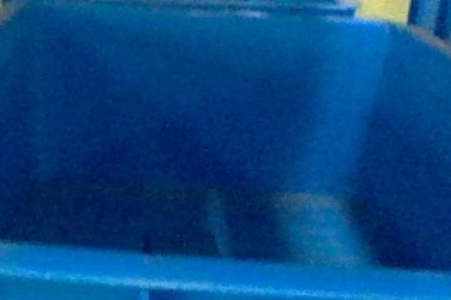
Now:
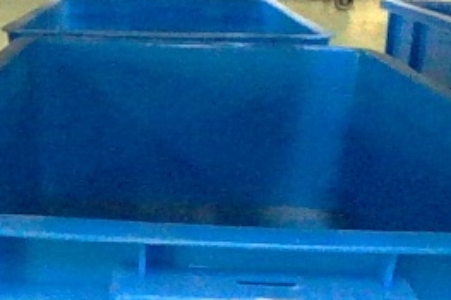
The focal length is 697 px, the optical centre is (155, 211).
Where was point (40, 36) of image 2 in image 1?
[35, 0]
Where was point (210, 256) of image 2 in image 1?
out of view
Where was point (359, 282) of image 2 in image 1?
out of view
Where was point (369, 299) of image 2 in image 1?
out of view
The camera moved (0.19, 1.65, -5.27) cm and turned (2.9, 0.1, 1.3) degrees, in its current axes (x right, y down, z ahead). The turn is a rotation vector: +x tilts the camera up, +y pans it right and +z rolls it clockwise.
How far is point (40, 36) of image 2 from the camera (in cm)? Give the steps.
Match in image 1: (35, 0)
Lens distortion: small
With the camera's turn undone = (35, 0) rotated by (-2.9, -0.1, -1.3) degrees = (31, 41)
Parallax in x = 31 - 40 = -9 px, too small to triangulate
Estimated depth ≈ 61.5 cm
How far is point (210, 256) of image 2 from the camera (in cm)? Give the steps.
Match in image 1: out of view, so can't triangulate
Estimated depth ≈ 22.5 cm
